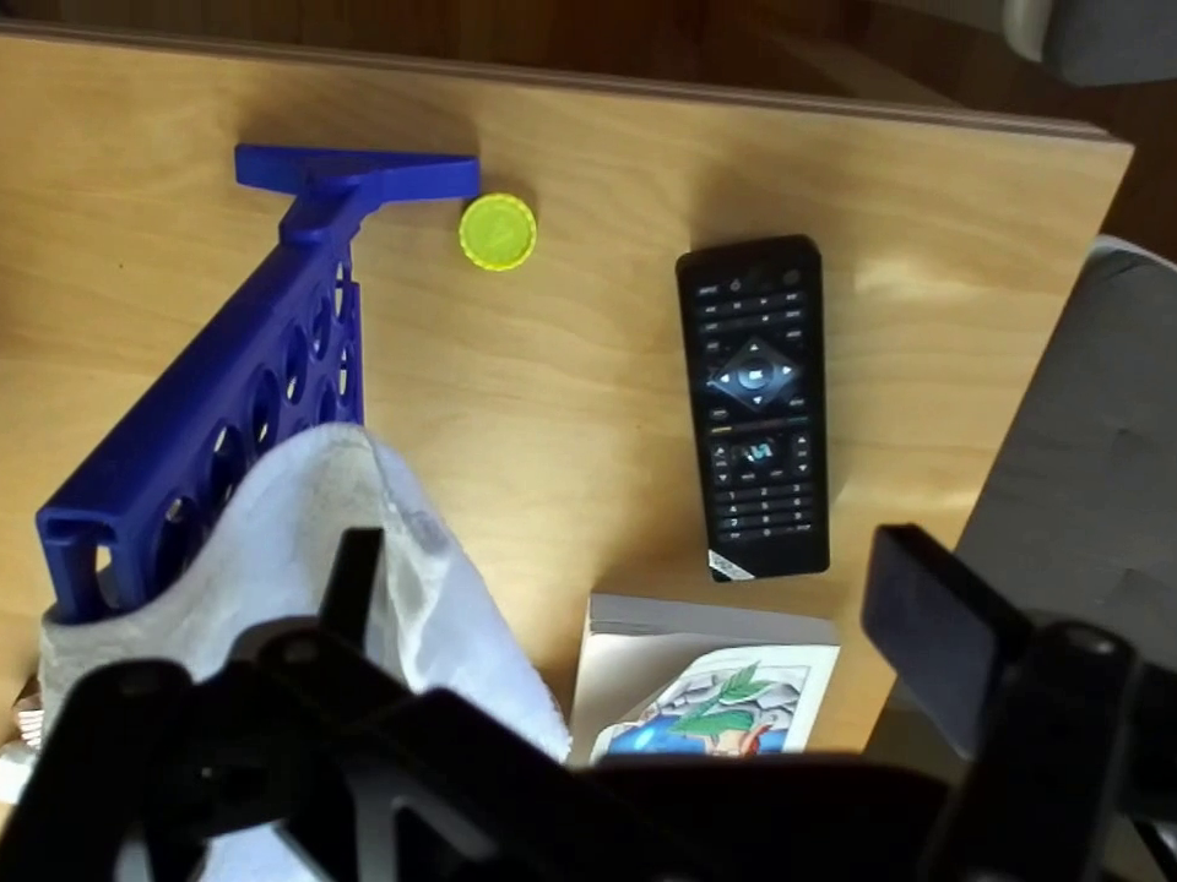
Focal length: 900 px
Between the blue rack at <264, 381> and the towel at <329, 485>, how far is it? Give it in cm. Approx. 5.8 cm.
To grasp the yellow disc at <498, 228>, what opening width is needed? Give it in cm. Approx. 3.2 cm.
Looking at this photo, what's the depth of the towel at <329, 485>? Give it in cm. Approx. 19.9 cm.
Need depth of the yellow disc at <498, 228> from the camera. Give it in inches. Approx. 14.8 in.
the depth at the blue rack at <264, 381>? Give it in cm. Approx. 24.5 cm.
